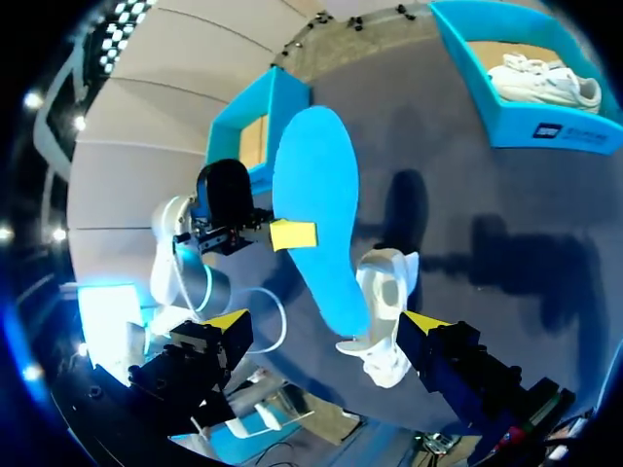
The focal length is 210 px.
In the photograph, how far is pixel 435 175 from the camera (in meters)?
0.32

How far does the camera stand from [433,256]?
12.93 inches

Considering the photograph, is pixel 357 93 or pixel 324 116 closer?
pixel 324 116

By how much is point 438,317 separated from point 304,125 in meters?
0.37

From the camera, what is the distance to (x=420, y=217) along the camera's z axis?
34.2 centimetres

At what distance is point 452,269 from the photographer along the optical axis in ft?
1.01

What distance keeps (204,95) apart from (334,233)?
236.3 centimetres

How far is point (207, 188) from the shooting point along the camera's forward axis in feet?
0.64

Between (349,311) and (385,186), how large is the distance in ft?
0.88

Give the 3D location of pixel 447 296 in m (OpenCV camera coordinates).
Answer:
(0.218, 0.102, 0.311)

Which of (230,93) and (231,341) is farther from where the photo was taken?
(230,93)

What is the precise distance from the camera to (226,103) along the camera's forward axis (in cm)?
170.3

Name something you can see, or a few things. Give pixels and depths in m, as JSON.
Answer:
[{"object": "insole", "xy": [316, 215], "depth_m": 0.181}]

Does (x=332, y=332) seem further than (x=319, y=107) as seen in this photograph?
Yes

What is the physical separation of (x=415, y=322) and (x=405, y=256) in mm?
257

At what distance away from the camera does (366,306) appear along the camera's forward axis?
199mm

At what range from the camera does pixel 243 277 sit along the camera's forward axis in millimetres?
694

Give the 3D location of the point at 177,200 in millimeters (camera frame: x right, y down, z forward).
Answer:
(-241, -63, 267)
